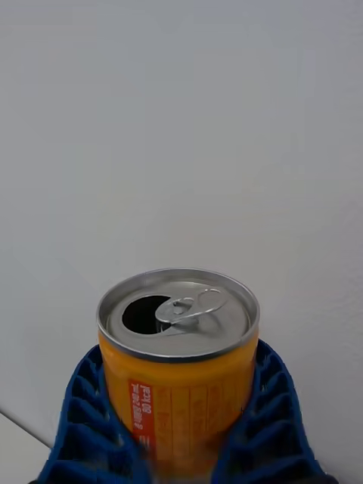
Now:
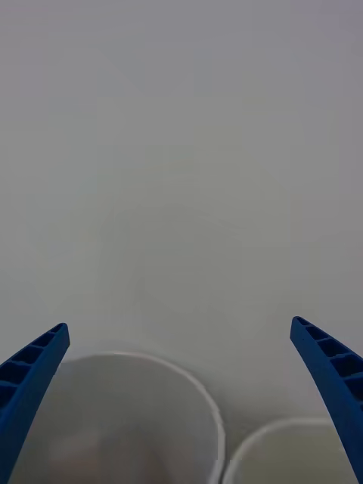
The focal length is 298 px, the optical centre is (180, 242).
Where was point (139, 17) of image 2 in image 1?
out of view
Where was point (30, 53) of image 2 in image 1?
out of view
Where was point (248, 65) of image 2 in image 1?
out of view
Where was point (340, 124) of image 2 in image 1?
out of view
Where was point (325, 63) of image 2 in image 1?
out of view
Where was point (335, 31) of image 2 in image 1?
out of view
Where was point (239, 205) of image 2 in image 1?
out of view
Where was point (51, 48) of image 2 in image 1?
out of view
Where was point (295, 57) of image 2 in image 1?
out of view
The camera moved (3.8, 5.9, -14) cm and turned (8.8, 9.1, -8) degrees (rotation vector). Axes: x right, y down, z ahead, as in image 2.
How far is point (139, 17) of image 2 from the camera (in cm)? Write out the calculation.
Same point in image 1: out of view, so can't triangulate
Depth by eye ≈ 32.4 cm
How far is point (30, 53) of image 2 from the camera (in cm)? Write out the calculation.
Same point in image 1: out of view, so can't triangulate
Depth by eye ≈ 36.1 cm
